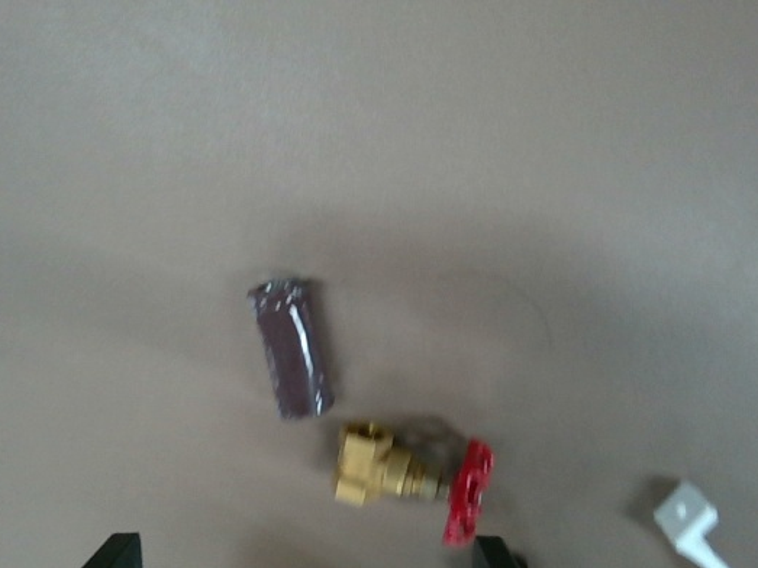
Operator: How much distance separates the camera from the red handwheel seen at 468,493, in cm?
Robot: 25
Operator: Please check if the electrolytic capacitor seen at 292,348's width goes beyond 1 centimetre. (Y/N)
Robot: Y
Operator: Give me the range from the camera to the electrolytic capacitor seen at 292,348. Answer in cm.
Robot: 26
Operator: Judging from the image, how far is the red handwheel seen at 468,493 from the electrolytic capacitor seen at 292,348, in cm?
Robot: 10
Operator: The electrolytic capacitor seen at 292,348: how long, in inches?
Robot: 3
